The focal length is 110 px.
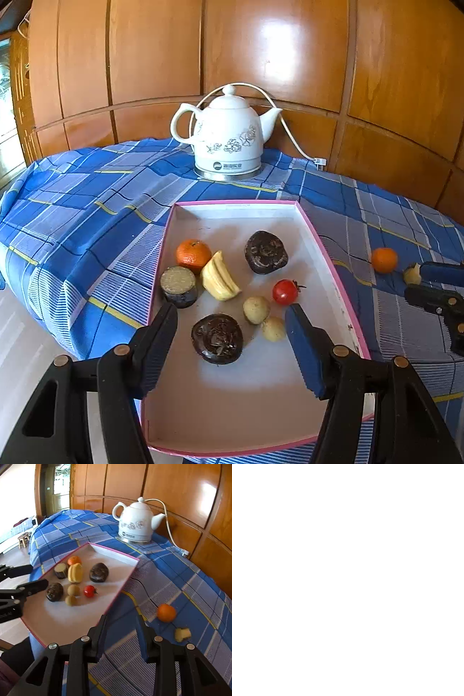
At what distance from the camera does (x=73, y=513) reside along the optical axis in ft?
2.450

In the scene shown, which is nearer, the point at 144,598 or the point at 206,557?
the point at 144,598

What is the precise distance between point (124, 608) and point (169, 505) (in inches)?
19.92

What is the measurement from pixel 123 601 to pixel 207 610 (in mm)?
263

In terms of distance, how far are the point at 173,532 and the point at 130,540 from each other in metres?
0.228

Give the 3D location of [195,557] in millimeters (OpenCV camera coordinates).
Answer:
(360, -114, 403)

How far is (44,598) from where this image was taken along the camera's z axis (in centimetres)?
22.0

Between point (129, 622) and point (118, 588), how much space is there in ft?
0.286

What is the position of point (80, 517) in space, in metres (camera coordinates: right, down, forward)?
(-0.263, -0.466, 0.692)

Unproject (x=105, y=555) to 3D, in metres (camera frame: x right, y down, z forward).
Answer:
(-0.033, -0.078, 0.345)

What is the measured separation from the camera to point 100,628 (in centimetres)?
8.9

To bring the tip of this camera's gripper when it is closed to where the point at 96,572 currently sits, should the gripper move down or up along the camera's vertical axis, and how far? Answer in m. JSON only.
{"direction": "up", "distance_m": 0.065}

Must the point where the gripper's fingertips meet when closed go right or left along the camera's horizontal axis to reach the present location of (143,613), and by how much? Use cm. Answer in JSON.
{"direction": "right", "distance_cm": 5.2}

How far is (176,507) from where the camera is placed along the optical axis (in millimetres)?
365

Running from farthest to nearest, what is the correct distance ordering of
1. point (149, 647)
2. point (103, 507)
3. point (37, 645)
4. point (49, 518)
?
point (103, 507) → point (49, 518) → point (37, 645) → point (149, 647)

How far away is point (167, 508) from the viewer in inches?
15.85

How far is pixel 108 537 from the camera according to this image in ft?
1.482

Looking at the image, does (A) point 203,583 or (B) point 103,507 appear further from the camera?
(B) point 103,507

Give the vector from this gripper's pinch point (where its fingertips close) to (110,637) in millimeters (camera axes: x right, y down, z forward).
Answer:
(-18, 56, 52)

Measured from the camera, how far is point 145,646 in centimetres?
6.7

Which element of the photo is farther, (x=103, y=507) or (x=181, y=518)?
(x=103, y=507)

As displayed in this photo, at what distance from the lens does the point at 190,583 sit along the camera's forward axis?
0.999ft

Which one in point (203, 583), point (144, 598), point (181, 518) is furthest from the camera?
point (181, 518)

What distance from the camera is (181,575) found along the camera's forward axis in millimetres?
325

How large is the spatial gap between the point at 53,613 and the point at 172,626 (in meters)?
0.263

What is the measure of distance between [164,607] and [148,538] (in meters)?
0.326

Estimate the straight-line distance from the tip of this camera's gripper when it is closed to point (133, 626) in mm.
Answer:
92
